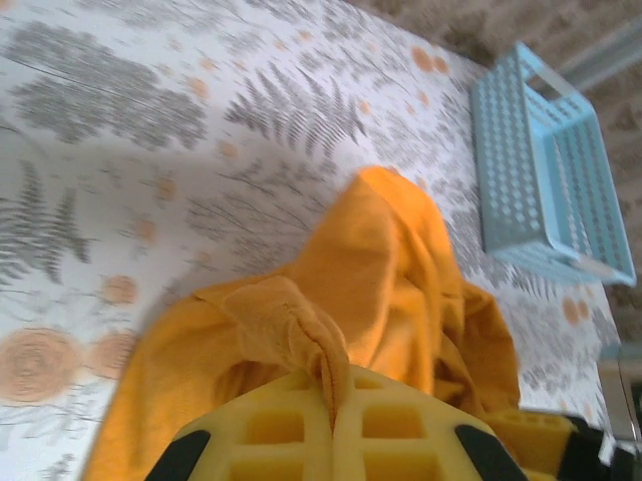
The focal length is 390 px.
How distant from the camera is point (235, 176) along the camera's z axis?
1.028 feet

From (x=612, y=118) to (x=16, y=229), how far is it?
2.785ft

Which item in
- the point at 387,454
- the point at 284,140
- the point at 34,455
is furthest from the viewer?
the point at 284,140

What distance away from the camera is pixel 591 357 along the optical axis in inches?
21.51

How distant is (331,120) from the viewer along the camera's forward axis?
1.295 feet

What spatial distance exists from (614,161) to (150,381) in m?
0.788

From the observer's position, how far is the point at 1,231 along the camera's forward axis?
21.9 cm

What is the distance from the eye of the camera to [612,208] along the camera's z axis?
21.54 inches

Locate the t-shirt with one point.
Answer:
(391, 271)

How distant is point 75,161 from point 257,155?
0.437 ft

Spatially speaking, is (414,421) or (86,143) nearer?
(414,421)

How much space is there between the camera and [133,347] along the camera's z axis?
9.42 inches

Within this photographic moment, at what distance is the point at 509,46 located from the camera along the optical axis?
0.632 m

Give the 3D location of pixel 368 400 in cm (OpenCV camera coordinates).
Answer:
(0.8, 3.0, 7.3)

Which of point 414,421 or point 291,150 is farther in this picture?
point 291,150

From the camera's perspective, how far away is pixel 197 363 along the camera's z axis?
0.740 feet

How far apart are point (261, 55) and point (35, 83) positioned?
0.187 meters

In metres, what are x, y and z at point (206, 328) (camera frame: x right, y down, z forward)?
(-0.073, 0.054, 0.240)
